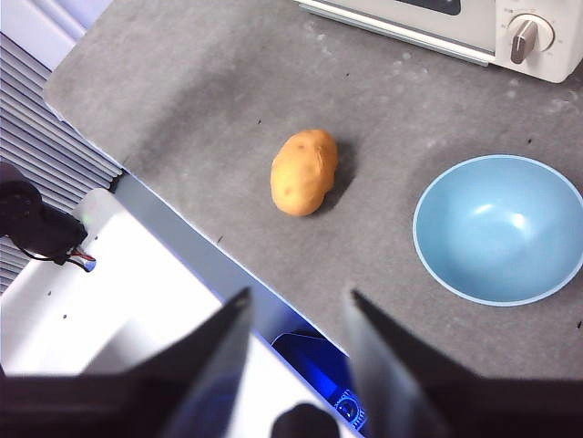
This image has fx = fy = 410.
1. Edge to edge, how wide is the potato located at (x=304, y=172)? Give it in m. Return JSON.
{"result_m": 0.066}
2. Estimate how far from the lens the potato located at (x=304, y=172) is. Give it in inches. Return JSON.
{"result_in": 15.7}
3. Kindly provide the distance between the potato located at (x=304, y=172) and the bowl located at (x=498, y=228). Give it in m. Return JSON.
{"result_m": 0.182}
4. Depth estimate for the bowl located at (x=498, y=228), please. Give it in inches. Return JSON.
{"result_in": 14.2}
